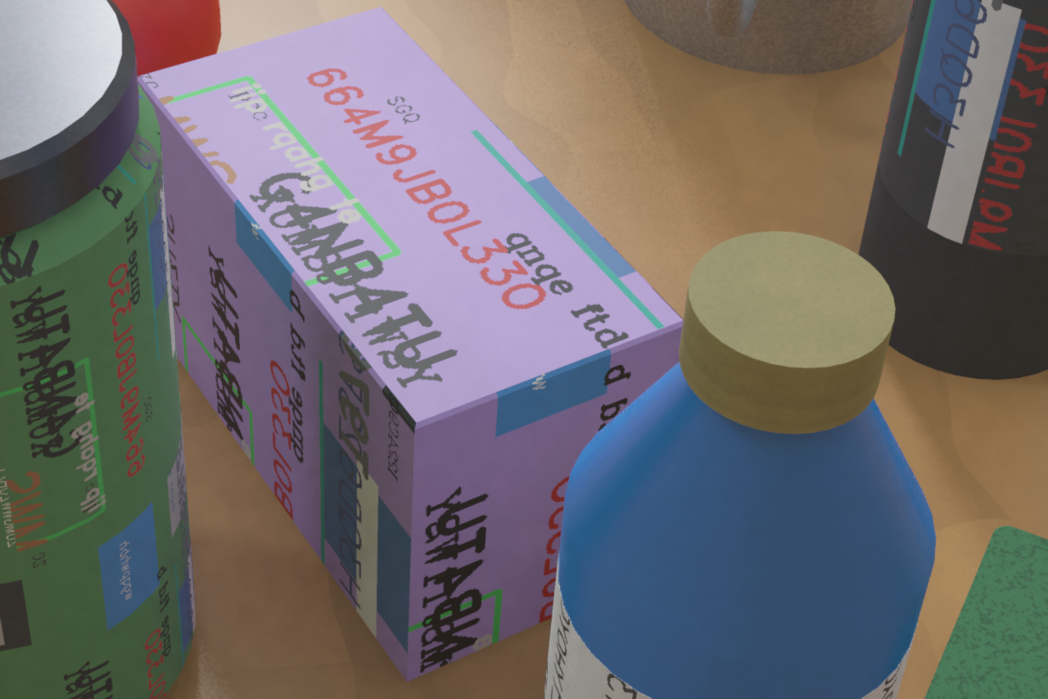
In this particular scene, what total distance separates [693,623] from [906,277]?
217mm

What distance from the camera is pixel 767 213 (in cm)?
56.5

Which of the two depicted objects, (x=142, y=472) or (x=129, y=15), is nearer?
(x=142, y=472)

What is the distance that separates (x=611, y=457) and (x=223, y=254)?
152 millimetres

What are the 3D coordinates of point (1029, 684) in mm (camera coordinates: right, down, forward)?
(97, 64, 406)

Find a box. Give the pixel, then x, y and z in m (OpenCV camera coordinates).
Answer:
(395, 322), at (-0.025, -0.005, 0.411)

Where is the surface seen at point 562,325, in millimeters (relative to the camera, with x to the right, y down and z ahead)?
(8, -5, 414)

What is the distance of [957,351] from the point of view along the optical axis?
517 mm

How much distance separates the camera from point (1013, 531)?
0.435 m

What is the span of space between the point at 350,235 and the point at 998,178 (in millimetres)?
153

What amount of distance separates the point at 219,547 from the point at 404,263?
8.6 cm

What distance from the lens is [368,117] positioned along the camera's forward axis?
46.0 centimetres

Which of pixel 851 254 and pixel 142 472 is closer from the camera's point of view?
pixel 851 254

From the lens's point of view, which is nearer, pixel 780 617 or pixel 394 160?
pixel 780 617

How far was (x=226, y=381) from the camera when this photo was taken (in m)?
0.482

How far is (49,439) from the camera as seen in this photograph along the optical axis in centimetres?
35.8

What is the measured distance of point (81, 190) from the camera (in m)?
0.337

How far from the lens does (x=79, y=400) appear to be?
1.172ft
